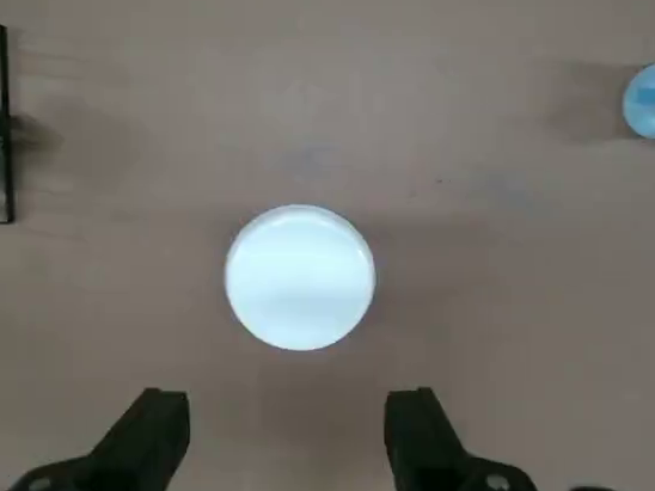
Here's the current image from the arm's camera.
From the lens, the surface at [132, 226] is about 55.7 centimetres away.
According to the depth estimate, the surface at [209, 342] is 58.5 centimetres from the camera.
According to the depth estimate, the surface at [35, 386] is 59.8 centimetres from the camera.
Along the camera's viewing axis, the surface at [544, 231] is 55.8 centimetres out.
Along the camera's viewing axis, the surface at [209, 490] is 62.8 centimetres out.
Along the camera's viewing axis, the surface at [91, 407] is 60.4 centimetres out.
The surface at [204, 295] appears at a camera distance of 57.4 centimetres.
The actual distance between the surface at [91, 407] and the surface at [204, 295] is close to 22.6 centimetres.
